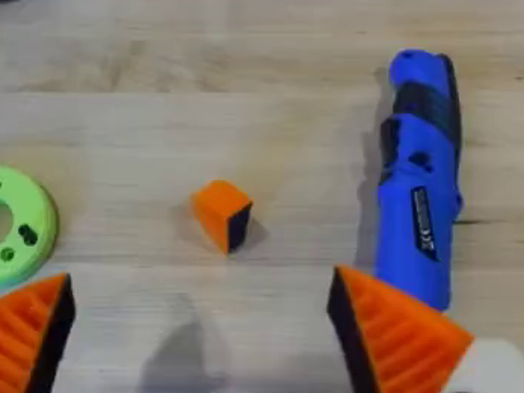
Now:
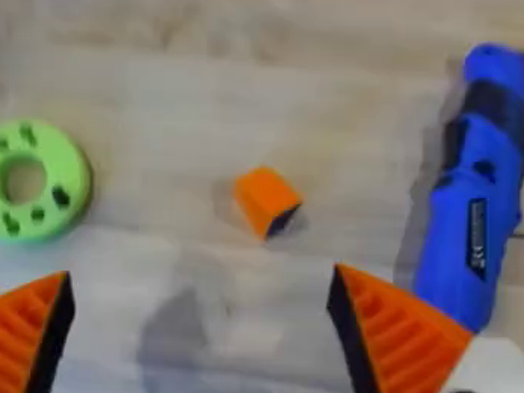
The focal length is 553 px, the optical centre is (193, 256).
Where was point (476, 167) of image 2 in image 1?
[412, 159]
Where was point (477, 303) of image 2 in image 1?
[435, 285]
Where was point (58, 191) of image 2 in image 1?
[25, 229]
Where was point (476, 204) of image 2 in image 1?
[417, 192]
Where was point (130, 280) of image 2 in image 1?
[103, 307]
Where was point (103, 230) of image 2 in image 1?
[71, 263]
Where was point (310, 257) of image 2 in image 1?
[276, 266]
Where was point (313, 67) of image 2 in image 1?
[253, 91]
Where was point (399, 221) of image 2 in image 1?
[352, 221]
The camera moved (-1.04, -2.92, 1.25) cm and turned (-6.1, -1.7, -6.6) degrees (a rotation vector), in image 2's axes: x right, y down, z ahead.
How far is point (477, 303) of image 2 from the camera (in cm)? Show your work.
Match in image 1: (435, 285)
Lens distortion: small
Corrected for the turn = (435, 285) rotated by (6.1, 1.7, 6.6) degrees = (453, 255)
Disparity in y = 255 - 303 = -48 px
Pixels from centre = 255 - 256 = -1 px
Depth = (focal length * move down - pixels from centre * move ahead) / disparity = (553 * (-2.92) - (-1) * 1.25) / (-48) = (-1614.76 - (-1.25)) / (-48) = -1613.51 / (-48) = 33.6 cm
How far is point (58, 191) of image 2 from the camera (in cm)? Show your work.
Match in image 1: (25, 229)
Lens distortion: small
Corrected for the turn = (25, 229) rotated by (6.1, 1.7, 6.6) degrees = (48, 152)
Disparity in y = 152 - 191 = -39 px
Pixels from centre = 152 - 256 = -104 px
Depth = (focal length * move down - pixels from centre * move ahead) / disparity = (553 * (-2.92) - (-104) * 1.25) / (-39) = (-1614.76 - (-130)) / (-39) = -1484.76 / (-39) = 38.1 cm
